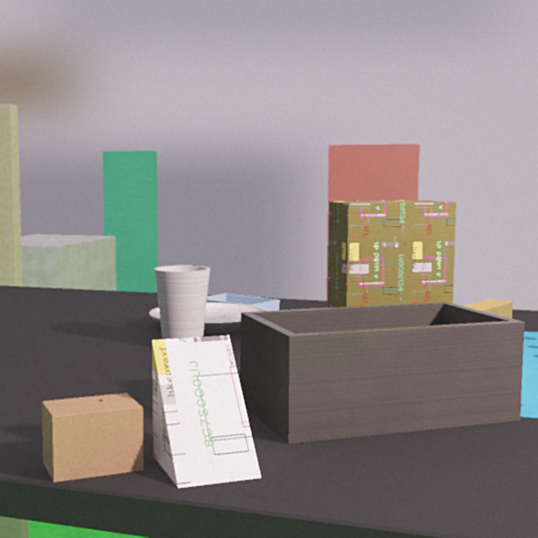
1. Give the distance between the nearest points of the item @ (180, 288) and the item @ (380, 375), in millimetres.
235
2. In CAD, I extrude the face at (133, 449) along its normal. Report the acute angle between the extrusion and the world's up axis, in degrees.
90
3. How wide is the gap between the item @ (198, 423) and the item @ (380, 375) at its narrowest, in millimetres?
49
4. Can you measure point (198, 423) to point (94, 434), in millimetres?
76
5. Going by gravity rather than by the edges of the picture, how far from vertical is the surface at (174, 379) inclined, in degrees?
37
